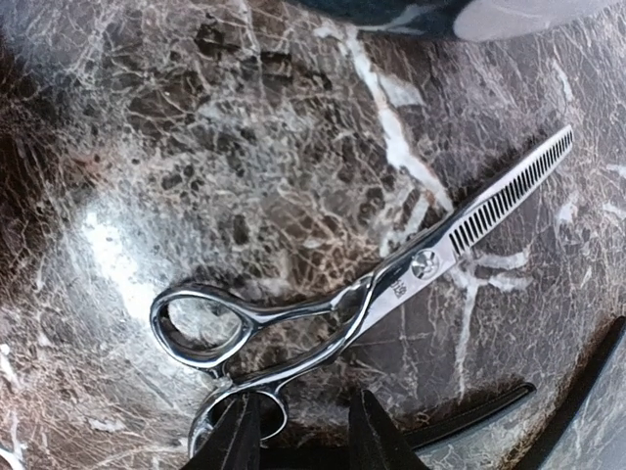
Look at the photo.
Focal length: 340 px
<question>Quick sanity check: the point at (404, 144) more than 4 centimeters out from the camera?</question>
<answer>Yes.</answer>
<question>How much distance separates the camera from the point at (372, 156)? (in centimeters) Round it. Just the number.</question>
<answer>9</answer>
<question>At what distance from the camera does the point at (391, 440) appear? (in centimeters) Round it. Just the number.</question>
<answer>7</answer>
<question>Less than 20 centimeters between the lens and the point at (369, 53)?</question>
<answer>Yes.</answer>
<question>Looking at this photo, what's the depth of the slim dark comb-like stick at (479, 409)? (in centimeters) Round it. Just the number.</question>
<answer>10</answer>
